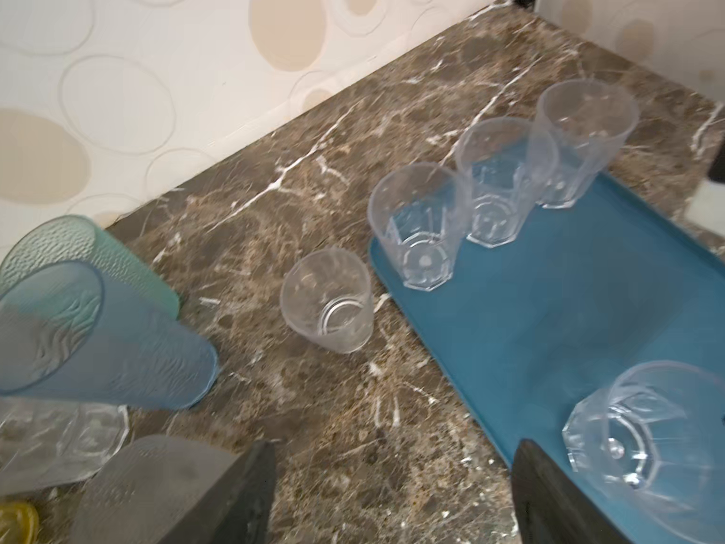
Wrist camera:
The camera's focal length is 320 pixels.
hand lateral shift for the tumblers at x=421, y=231: Right 1.2 in
